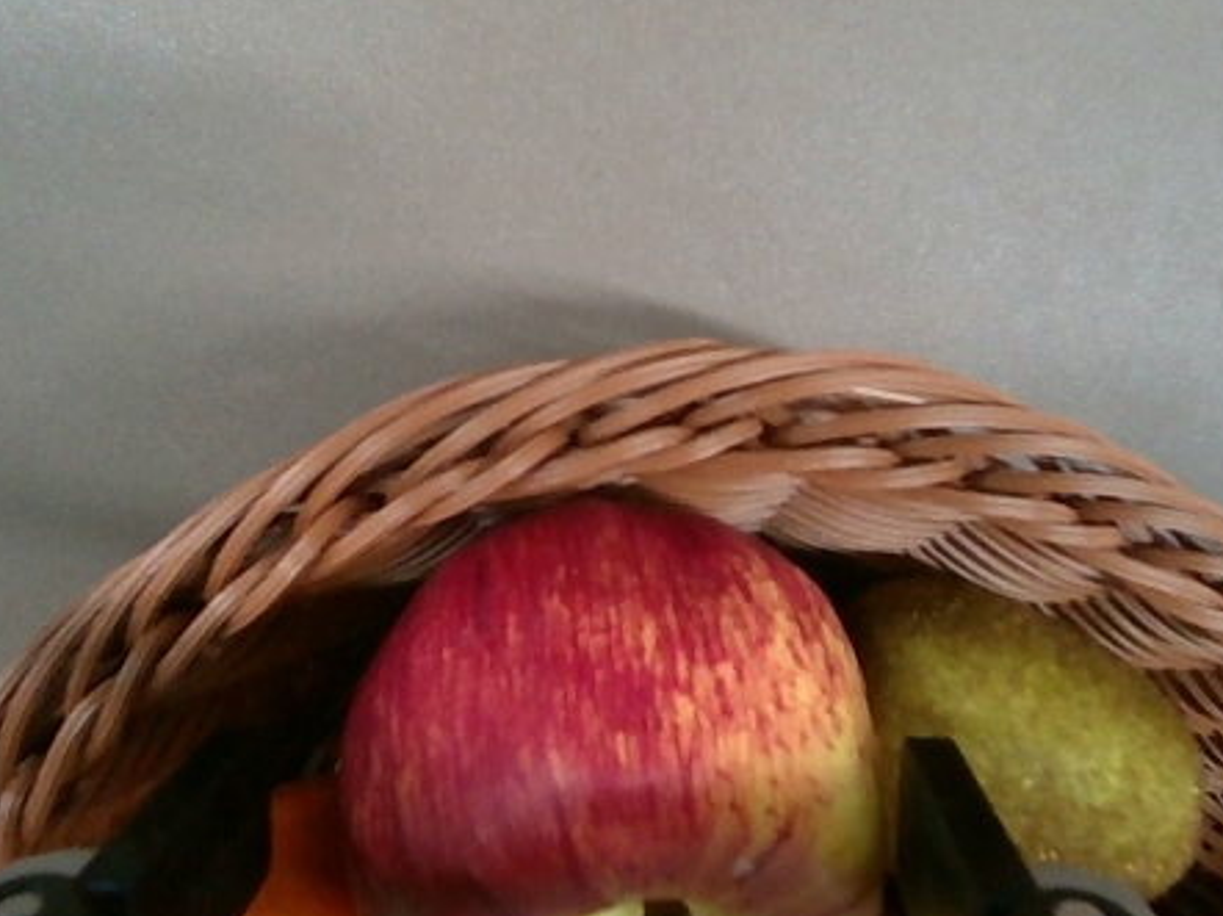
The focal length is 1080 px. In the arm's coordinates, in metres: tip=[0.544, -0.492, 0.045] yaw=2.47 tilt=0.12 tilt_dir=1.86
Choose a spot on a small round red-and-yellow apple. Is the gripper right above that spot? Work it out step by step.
Small round red-and-yellow apple: at (610, 784)
Spot straight below the gripper: (586, 799)
Offset right in the image ~ 0.002 m
Offset up in the image ~ 0.027 m
Image right, in the arm's axes = (cos(yaw), sin(yaw)) = (cos(2.47), sin(2.47)) = (-0.783, 0.622)
Image up, in the arm's axes = (-sin(yaw), cos(yaw)) = (-0.622, -0.783)
Move = offset right * image right + offset up * image up = 0.002 * (-0.783, 0.622) + 0.027 * (-0.622, -0.783) = (-0.018, -0.020) m
Target = tip + move = (0.544, -0.492) + (-0.018, -0.020) = (0.526, -0.512) m
Distance to move = sqrt((-0.018)**2 + (-0.020)**2) = 0.027 m
Lined up (within 0.02 m)? 0.027 >= 0.02, so no
